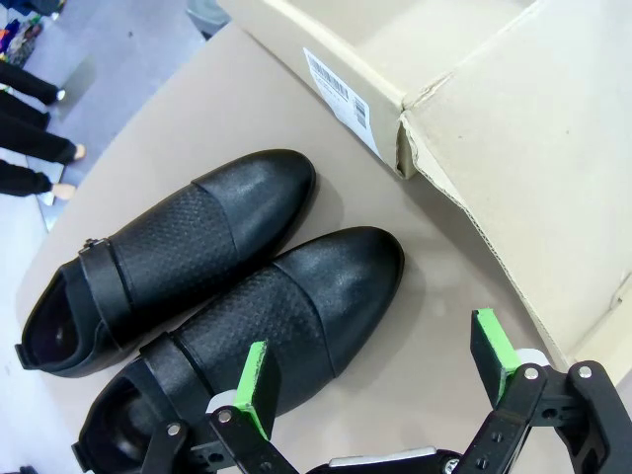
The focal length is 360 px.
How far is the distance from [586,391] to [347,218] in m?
0.20

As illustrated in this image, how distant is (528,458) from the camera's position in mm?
207

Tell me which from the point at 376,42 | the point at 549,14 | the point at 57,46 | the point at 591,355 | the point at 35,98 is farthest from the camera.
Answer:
the point at 57,46

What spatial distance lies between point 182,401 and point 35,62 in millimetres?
3077

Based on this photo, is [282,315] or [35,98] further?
[35,98]

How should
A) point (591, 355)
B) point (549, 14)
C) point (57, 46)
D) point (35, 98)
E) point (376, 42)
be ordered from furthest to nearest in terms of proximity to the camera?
point (57, 46), point (35, 98), point (376, 42), point (591, 355), point (549, 14)

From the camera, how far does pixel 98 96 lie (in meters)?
1.57

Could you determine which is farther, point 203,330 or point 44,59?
point 44,59

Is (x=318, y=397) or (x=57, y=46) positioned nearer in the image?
(x=318, y=397)

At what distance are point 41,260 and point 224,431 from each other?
0.39m

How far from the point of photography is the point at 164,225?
22.0 cm

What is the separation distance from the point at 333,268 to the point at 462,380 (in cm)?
12.4

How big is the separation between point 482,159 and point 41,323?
11.53 inches

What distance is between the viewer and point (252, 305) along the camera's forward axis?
0.21 meters

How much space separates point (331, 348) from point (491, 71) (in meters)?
0.17

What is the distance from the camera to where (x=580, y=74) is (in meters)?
0.13

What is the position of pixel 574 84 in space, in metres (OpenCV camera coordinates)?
(0.123, -0.076, 0.129)

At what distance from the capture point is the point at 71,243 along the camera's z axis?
0.32m

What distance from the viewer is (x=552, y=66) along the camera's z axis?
0.12 metres

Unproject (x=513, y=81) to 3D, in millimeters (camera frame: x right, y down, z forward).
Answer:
(83, -68, 125)

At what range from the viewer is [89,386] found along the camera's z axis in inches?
11.94

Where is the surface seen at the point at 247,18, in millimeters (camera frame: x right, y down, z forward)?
(-53, -167, 226)

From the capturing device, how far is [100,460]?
0.611 feet
